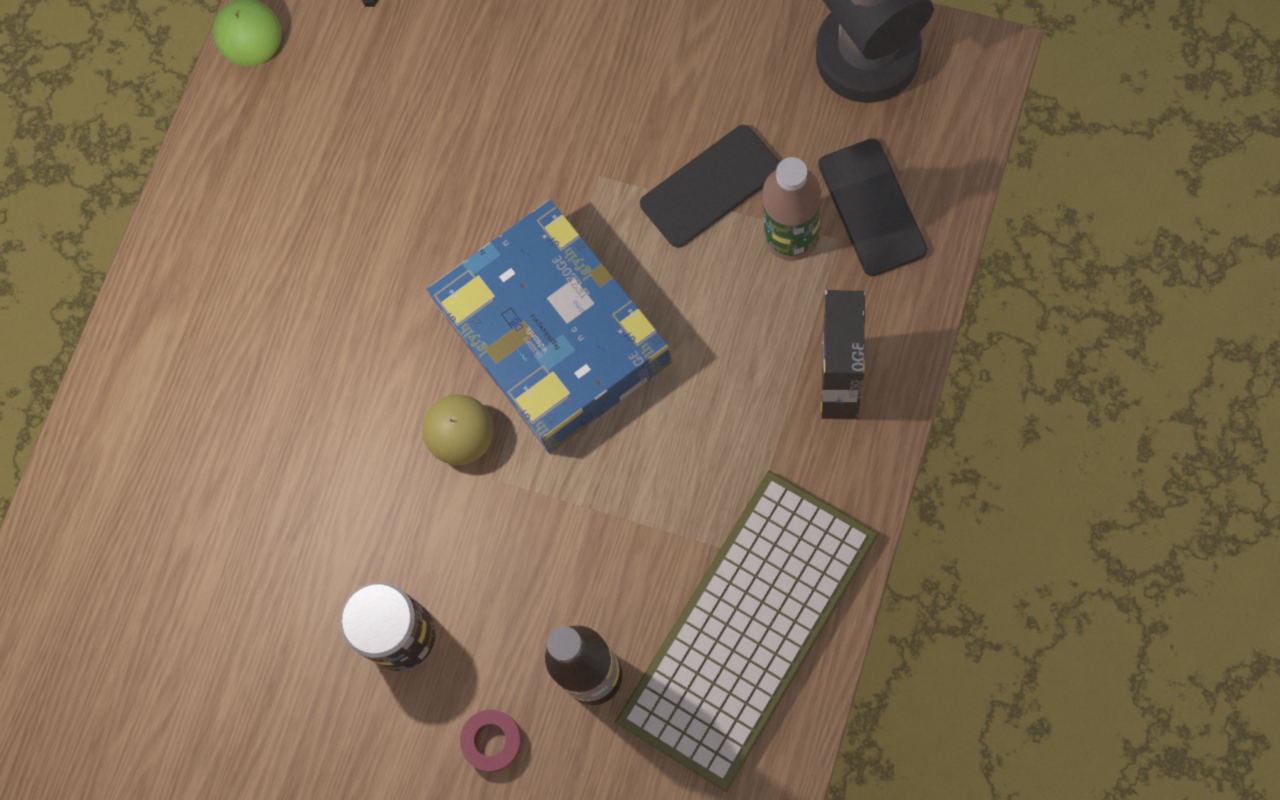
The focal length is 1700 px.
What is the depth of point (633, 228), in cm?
185.0
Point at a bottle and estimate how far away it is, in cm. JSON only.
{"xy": [791, 210], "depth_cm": 170.2}
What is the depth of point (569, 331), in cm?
175.7
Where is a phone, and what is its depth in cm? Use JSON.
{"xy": [872, 207], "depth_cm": 182.5}
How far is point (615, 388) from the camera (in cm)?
175.0
